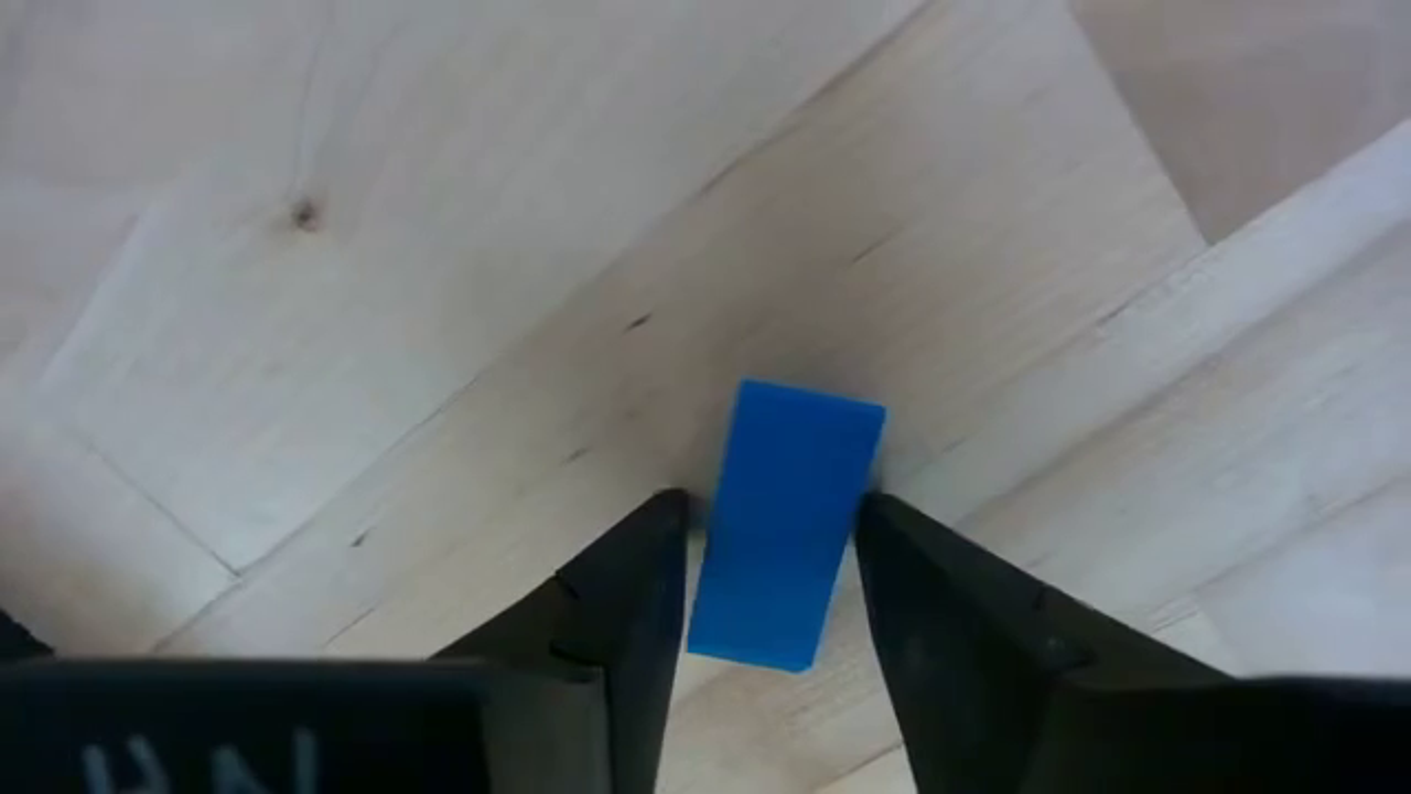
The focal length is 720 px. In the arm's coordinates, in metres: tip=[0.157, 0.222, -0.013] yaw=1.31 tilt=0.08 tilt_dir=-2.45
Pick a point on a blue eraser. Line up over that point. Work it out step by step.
Blue eraser: pixel (788, 526)
Where the gripper would land: (777, 529)
Gap right in the image ≈ 0.001 m
Gap up in the image ≈ 0.007 m
Image right, in the arm's axes = (cos(yaw), sin(yaw)) = (cos(1.31), sin(1.31)) = (0.258, 0.966)
Image up, in the arm's axes = (-sin(yaw), cos(yaw)) = (-0.966, 0.258)
Move = gap right × image right + gap up × image up = 0.001 × (0.258, 0.966) + 0.007 × (-0.966, 0.258) = (-0.007, 0.003) m
Target = tip + move = (0.157, 0.222) + (-0.007, 0.003) = (0.150, 0.225) m
Distance to move = √((-0.007)² + 0.003²) = 0.008 m
Lined up to begin with (within 0.02 m)? 0.008 < 0.02, so yes
